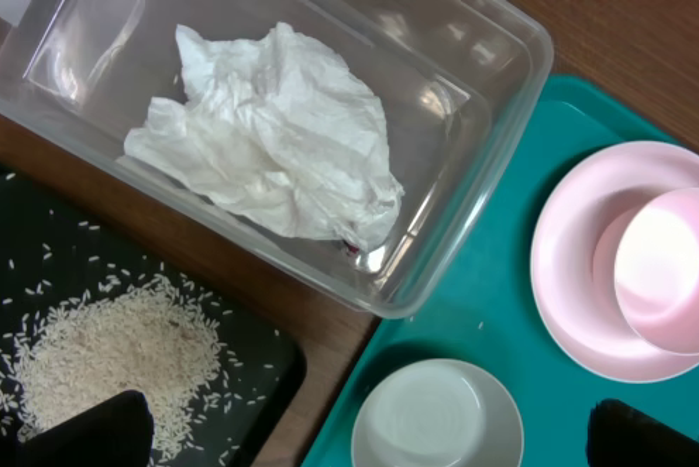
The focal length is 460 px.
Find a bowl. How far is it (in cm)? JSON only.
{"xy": [437, 435], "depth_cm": 35.7}
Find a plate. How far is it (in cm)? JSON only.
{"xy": [632, 171], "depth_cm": 35.8}
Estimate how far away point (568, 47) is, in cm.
36.5
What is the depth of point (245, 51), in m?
0.31
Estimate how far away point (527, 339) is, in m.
0.37
